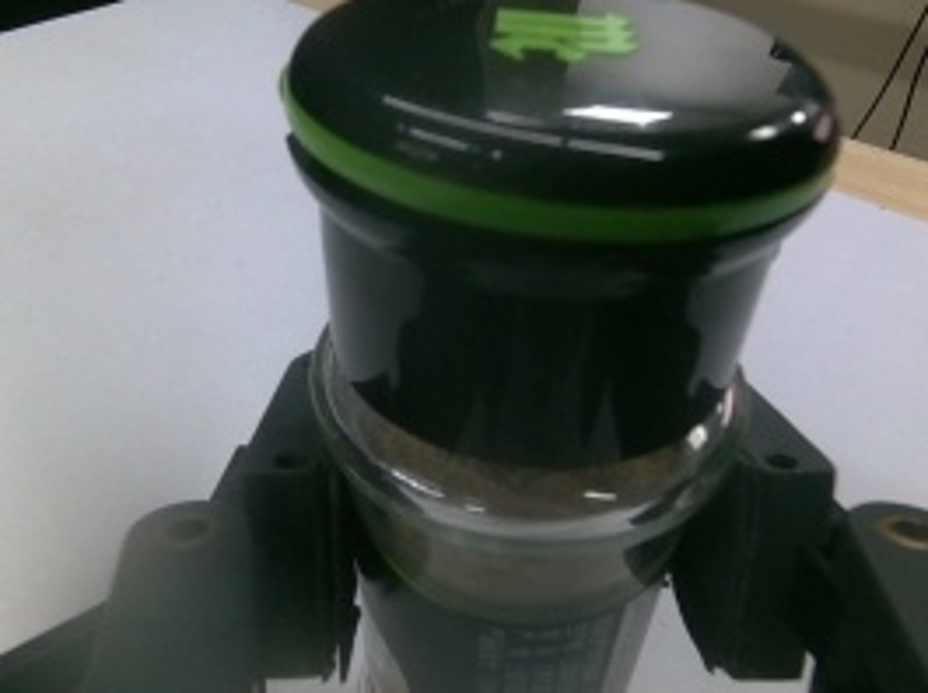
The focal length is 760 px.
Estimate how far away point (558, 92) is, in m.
0.041
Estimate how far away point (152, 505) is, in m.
0.166
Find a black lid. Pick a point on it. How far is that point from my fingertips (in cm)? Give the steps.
Where the fingertips would meet: at (493, 400), depth ~ 11.2 cm
Black lid: at (544, 110), depth ~ 4.0 cm
Forward = object depth - fingertip depth = 4.0 - 11.2 = -7.2 cm
Right of the fingertips ~ -0.3 cm
Down from the fingertips ~ -1.9 cm
Distance = sqrt(forward**2 + right**2 + down**2) = sqrt((-7.2)**2 + (-0.3)**2 + (-1.9)**2) = 7.5 cm
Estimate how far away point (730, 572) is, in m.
0.072
